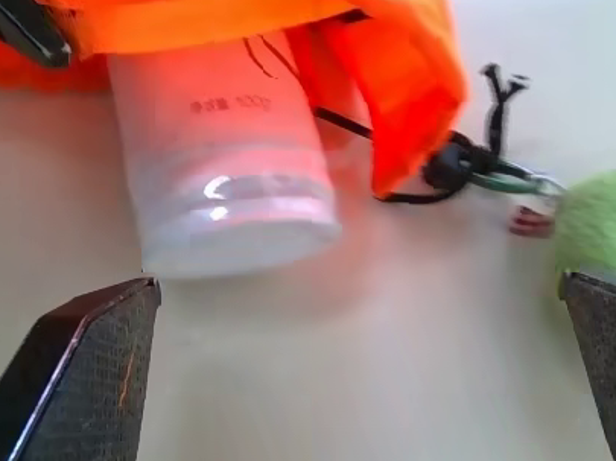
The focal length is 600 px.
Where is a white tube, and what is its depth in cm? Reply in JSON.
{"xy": [224, 158], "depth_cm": 12.4}
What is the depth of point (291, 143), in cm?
13.1
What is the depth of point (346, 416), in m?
0.130
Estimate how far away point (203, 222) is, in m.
0.121
